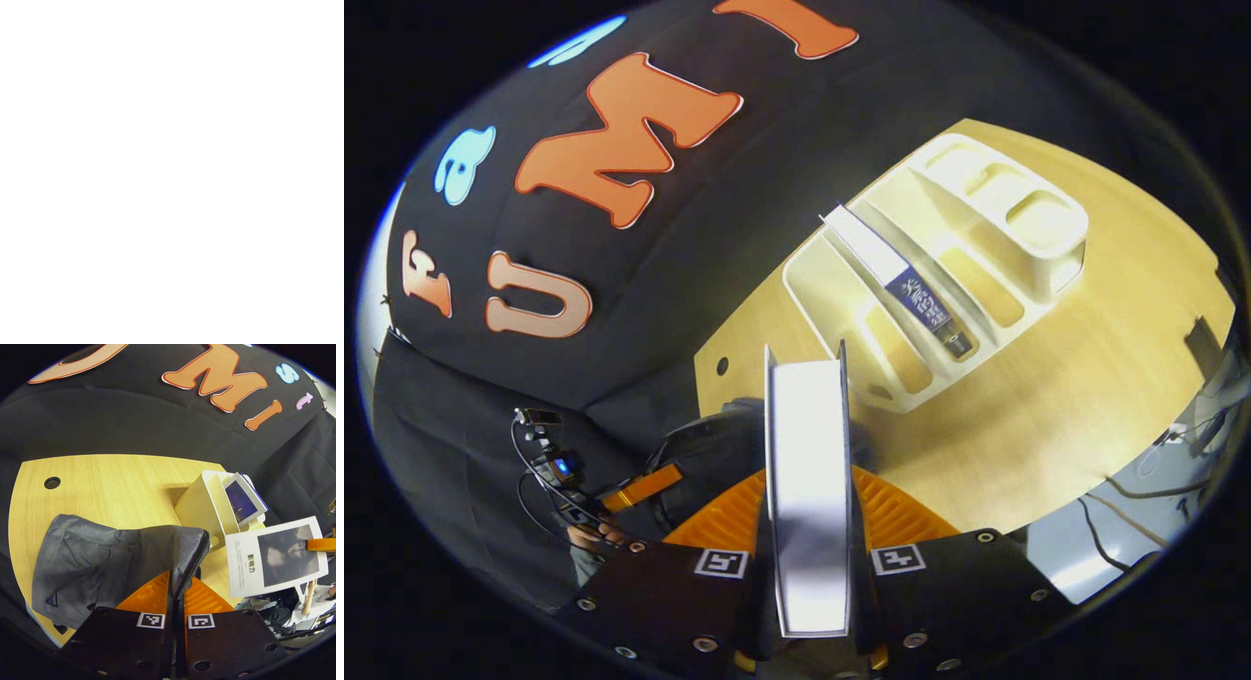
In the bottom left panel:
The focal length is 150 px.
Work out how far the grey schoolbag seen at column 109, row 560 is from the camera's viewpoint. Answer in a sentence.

It's 322 mm away.

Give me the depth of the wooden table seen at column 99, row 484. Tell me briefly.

Around 466 mm.

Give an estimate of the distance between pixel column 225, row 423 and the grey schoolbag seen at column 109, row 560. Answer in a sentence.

They're about 760 mm apart.

